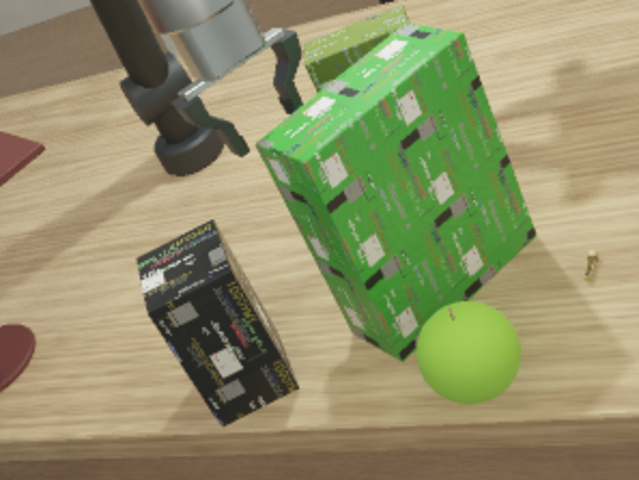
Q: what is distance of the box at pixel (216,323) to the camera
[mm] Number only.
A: 766
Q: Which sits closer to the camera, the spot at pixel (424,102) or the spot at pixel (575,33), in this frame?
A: spot at pixel (424,102)
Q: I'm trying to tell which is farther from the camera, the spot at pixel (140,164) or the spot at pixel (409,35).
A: spot at pixel (140,164)
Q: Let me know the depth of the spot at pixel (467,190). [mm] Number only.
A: 785
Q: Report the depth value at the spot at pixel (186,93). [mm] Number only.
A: 750
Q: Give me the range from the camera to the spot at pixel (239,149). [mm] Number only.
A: 778
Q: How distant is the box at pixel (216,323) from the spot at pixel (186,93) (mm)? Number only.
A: 168
